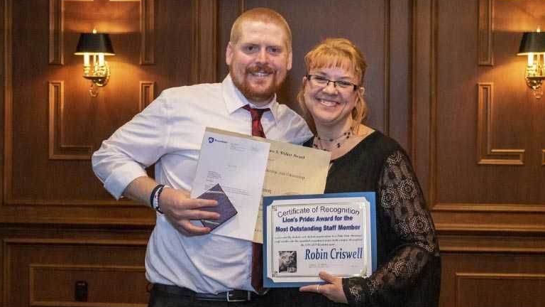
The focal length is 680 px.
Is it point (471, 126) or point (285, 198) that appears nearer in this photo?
point (285, 198)

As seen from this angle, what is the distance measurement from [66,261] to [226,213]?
7.68ft

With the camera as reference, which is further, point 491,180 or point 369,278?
point 491,180

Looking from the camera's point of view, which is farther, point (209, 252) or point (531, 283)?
point (531, 283)

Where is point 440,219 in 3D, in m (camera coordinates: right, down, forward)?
(0.98, 0.38, 3.94)

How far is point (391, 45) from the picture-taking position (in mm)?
3971

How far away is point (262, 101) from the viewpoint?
7.68 ft

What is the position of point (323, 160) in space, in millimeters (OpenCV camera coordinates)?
(157, 23, 2063)

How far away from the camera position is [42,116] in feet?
13.6

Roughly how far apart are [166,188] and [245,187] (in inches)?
10.7

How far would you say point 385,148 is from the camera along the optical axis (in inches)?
80.1

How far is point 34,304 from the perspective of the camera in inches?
163

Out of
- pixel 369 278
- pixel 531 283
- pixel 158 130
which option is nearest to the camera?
pixel 369 278

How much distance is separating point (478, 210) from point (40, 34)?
2.81 metres

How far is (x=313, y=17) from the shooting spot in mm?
4018

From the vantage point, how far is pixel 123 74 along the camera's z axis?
13.3ft

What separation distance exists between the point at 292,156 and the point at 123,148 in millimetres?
628

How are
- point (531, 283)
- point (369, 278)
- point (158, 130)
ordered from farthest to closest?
point (531, 283) → point (158, 130) → point (369, 278)

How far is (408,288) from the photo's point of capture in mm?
1942

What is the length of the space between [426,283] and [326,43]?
0.78 m

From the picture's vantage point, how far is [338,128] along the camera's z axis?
7.05 feet

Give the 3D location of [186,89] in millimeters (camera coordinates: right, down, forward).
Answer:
(-303, -228, 2400)

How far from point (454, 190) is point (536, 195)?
18.6 inches
